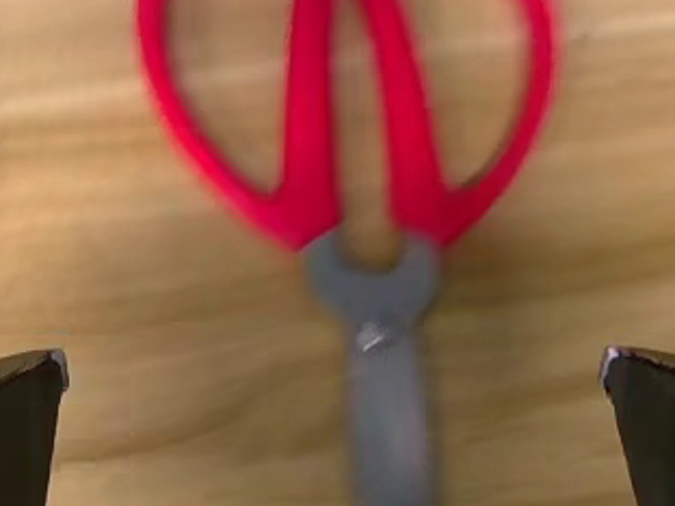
camera depth of point (94, 89) = 0.180 m
closer one (point (27, 504), point (48, 89)) = Point (27, 504)
camera range to point (156, 40) = 0.181 m
point (46, 180) depth value = 0.172 m
Euclidean distance point (94, 89) to point (156, 40) = 0.017 m
point (487, 411) / point (319, 27) distance = 0.087 m
